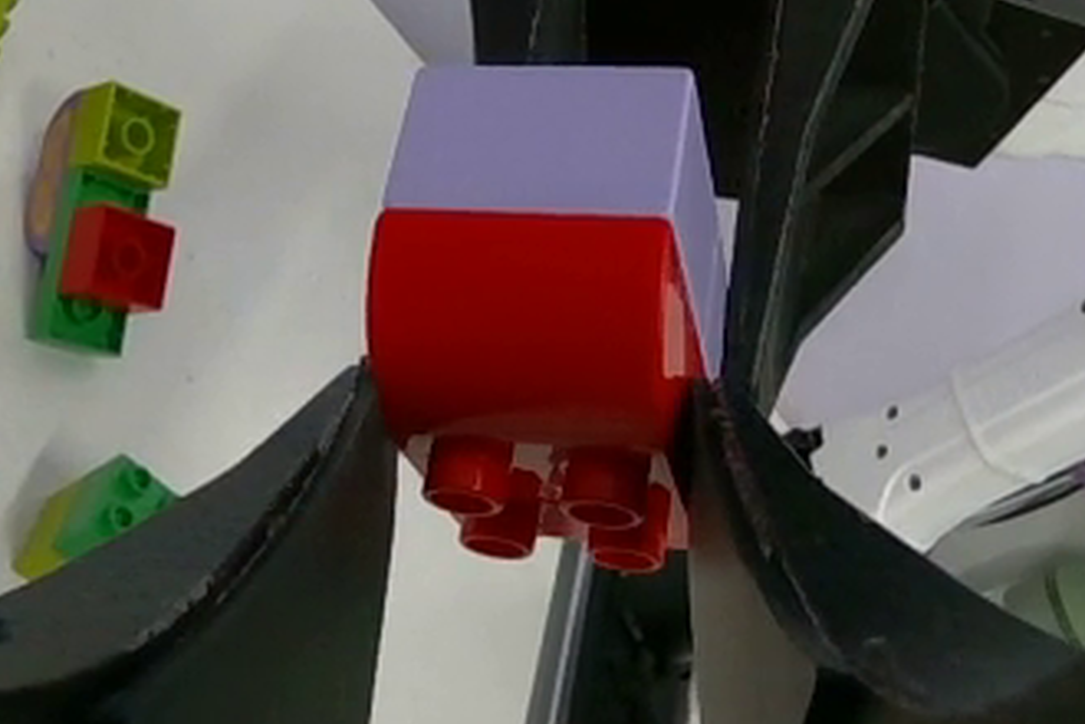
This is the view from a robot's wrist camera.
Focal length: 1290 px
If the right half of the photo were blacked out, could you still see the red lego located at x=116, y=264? yes
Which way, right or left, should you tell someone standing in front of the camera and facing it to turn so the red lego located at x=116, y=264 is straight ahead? right
